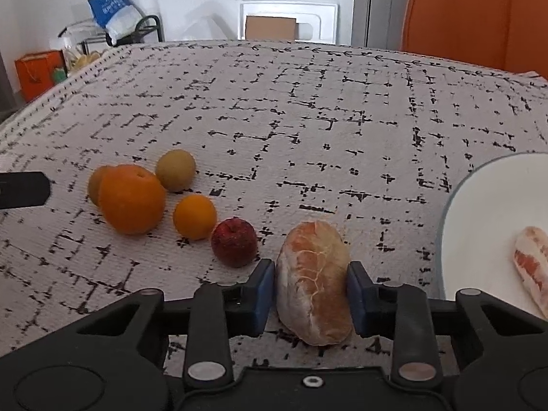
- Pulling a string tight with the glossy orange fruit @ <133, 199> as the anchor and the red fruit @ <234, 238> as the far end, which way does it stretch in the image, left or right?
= right
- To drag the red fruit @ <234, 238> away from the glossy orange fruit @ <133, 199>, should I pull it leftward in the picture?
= no
